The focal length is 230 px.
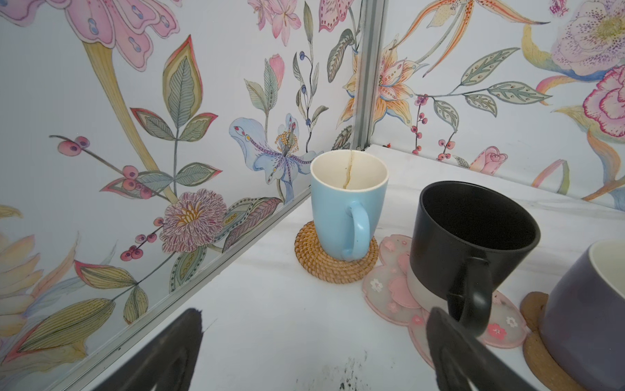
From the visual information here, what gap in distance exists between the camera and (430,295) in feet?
0.729

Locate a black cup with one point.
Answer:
[467, 236]

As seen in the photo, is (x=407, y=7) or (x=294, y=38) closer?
(x=294, y=38)

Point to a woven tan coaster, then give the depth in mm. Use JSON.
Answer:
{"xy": [335, 264], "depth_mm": 280}

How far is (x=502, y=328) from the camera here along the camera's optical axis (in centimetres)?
22.4

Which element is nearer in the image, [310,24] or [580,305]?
[580,305]

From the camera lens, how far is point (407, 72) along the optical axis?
1.651 ft

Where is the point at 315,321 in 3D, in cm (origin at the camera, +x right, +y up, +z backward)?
(0.3, -11.6, -23.2)

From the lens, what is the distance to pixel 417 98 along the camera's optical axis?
51.2cm

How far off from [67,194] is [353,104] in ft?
1.678

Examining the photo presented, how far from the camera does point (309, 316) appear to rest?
0.235 m

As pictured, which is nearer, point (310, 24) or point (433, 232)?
point (433, 232)

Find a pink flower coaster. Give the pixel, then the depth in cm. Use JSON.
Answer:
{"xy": [387, 290], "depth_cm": 25.5}

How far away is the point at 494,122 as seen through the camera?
0.450 meters

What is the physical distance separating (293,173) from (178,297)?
0.260 m

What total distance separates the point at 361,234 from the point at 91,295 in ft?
0.915

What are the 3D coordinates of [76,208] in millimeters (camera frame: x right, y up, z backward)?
(-211, -11, -209)

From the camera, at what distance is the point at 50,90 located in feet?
0.574

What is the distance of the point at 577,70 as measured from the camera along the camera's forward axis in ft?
1.189

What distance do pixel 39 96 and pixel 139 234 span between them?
140mm
